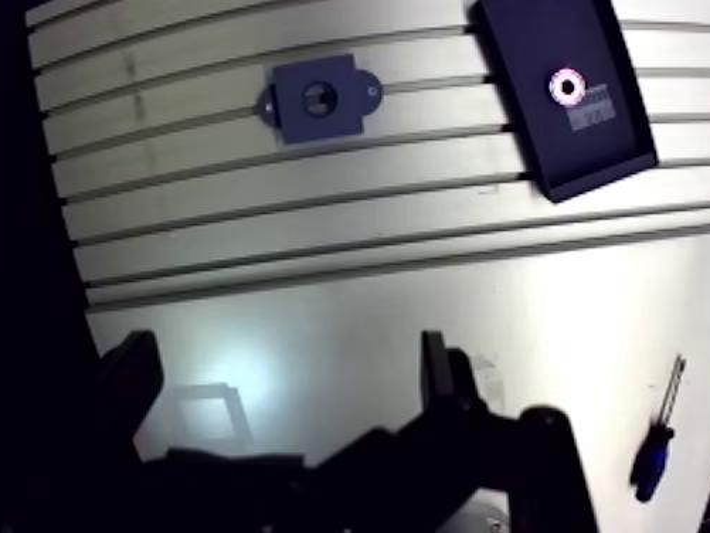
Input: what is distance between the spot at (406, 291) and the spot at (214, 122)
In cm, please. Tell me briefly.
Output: Somewhere around 25.8 centimetres.
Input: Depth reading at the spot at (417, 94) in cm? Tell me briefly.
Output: Roughly 49.7 centimetres from the viewpoint.
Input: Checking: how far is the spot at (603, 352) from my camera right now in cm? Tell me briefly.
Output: Roughly 56.6 centimetres from the viewpoint.
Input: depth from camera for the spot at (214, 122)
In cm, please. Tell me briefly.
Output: Depth: 51.6 centimetres.
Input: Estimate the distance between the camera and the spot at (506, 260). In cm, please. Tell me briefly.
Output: Depth: 53.8 centimetres.
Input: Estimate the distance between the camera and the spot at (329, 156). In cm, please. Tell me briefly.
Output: I'd say 52.0 centimetres.
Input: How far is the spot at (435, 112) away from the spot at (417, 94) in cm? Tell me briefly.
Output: That's roughly 2.5 centimetres.
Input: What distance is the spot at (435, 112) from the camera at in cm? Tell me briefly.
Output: It's 50.2 centimetres away.
